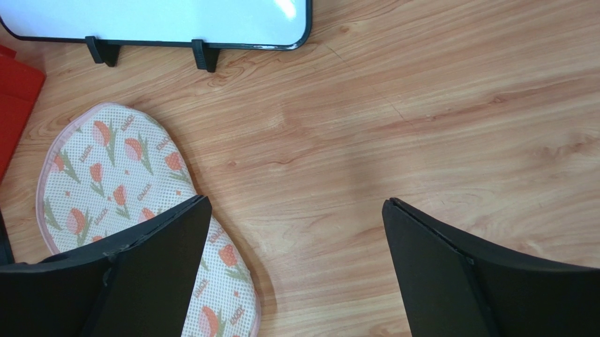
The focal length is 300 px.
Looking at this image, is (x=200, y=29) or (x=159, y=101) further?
(x=159, y=101)

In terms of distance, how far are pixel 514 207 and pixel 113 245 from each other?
0.29 metres

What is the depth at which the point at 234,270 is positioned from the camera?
0.957ft

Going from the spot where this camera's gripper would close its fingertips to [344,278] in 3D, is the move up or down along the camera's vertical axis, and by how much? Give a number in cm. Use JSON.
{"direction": "down", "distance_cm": 8.8}

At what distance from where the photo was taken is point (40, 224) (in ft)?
1.11

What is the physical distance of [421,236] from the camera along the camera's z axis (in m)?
0.10

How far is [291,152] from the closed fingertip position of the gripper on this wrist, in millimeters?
166

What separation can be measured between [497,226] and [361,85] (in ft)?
0.58

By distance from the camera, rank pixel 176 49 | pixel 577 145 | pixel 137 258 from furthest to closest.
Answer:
pixel 176 49 > pixel 577 145 > pixel 137 258

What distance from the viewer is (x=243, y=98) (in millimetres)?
332

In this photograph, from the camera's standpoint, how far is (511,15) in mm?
270

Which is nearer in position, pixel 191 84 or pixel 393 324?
pixel 393 324

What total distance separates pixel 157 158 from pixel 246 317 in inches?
7.42

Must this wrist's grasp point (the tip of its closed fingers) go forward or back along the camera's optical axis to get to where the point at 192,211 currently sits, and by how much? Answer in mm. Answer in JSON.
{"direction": "back", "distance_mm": 22}

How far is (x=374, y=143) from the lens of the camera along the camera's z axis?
0.29 metres

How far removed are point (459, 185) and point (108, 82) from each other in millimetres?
423

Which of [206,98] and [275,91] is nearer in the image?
[275,91]

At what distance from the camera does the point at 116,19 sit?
0.34m

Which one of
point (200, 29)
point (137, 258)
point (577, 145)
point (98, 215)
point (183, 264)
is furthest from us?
point (98, 215)

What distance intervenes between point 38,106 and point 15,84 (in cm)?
3.8

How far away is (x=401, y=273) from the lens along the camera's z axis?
0.12 metres

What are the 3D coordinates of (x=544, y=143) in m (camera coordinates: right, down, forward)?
(0.212, -0.020, 0.254)

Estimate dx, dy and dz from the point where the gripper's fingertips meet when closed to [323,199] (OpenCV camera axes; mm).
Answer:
(28, 14, 149)

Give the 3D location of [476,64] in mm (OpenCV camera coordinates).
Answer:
(165, -95, 274)

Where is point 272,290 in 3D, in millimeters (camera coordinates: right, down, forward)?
(-24, 124, 303)

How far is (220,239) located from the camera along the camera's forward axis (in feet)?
0.98

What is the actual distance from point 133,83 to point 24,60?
20.0 cm
